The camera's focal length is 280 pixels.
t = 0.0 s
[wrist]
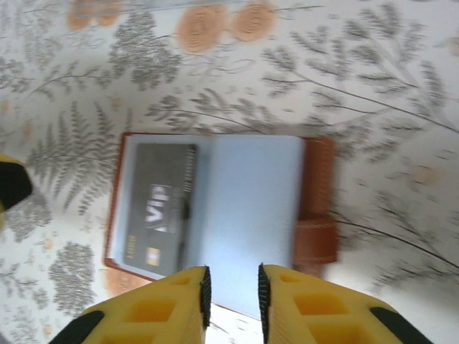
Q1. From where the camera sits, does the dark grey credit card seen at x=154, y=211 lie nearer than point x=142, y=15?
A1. Yes

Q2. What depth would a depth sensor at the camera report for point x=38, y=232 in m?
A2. 0.259 m

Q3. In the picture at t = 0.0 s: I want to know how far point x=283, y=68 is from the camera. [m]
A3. 0.173 m

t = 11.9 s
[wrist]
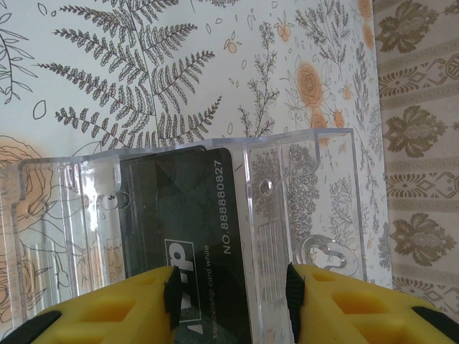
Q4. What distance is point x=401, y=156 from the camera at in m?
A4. 0.378 m

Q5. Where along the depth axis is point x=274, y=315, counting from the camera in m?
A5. 0.210 m

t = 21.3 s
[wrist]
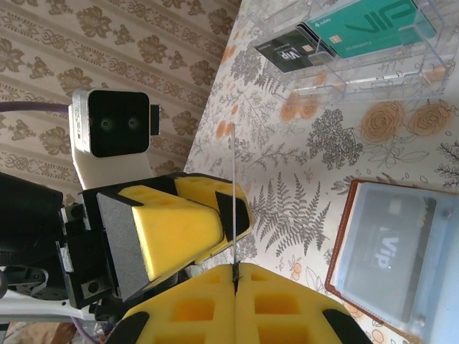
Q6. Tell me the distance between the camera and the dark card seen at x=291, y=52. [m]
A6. 0.315 m

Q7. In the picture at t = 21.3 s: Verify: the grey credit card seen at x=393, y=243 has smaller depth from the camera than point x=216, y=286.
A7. No

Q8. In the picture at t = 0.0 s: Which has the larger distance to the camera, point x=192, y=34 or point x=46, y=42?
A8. Point x=46, y=42

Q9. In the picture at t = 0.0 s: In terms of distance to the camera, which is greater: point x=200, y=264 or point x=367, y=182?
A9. Point x=200, y=264

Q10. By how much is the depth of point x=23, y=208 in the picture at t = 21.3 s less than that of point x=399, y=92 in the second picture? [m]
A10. 0.181 m

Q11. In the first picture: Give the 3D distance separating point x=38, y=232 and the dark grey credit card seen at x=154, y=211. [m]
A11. 0.150 m

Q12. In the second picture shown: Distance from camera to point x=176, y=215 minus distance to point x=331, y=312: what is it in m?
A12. 0.033 m

